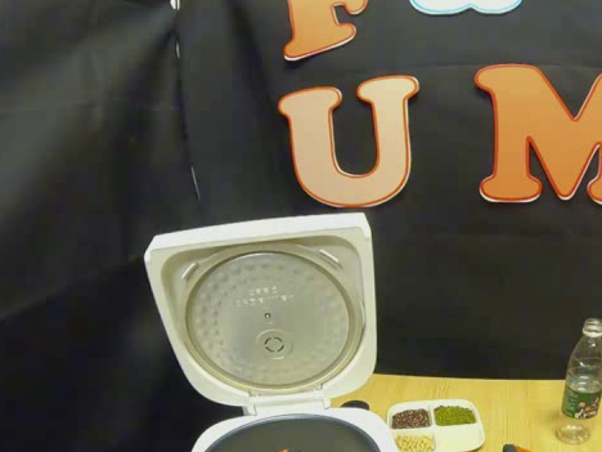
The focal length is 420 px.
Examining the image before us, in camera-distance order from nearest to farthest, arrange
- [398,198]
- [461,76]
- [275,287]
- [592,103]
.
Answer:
[275,287]
[592,103]
[461,76]
[398,198]

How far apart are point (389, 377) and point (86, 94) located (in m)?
0.992

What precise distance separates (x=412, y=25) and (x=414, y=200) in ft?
1.448

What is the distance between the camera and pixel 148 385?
0.860m

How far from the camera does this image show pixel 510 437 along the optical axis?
1.703ft

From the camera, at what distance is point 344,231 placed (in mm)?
413

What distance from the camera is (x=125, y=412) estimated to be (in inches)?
30.77

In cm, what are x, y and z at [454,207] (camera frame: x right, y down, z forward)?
(30.2, -4.6, 77.8)

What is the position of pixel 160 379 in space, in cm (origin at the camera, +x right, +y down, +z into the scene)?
(-36.1, 39.6, 89.6)

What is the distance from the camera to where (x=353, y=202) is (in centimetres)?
90.3

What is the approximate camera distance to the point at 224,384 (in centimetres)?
48.3

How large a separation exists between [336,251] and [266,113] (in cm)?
68.3

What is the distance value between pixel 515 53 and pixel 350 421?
0.786 m

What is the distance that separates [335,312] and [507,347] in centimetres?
52.5

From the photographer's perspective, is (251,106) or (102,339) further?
(251,106)

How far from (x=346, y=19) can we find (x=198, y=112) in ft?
1.523

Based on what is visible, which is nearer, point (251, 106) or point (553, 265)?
point (553, 265)

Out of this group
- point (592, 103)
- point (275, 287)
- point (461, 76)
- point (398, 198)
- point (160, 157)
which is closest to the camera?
point (275, 287)

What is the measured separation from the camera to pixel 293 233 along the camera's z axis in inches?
16.09

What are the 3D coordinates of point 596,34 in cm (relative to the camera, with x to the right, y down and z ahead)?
(52.6, -46.7, 57.1)

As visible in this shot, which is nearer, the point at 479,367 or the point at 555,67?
the point at 555,67

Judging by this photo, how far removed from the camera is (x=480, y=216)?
0.752 meters

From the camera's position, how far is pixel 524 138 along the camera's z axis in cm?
68.3
